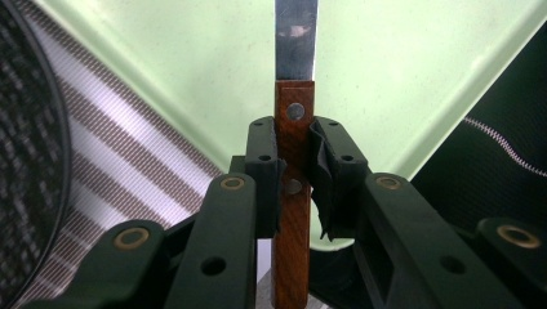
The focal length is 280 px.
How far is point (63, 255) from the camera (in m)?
0.141
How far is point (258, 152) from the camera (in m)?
0.081
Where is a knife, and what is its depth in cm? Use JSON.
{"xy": [293, 196], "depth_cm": 9.9}
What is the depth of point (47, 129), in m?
0.116
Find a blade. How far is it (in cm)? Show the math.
Position in the image: (302, 39)
Edge pixels: (276, 39), (315, 39)
Size in pixels = 315 - 276 = 39 px
Actual size ≈ 1.3 cm
Distance = focal length × actual size / size in pixels = 280 × 1.3 / 39 = 9.3 cm
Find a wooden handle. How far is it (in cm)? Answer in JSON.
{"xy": [293, 90], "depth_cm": 8.9}
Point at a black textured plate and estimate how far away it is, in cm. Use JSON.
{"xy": [35, 140], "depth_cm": 11.7}
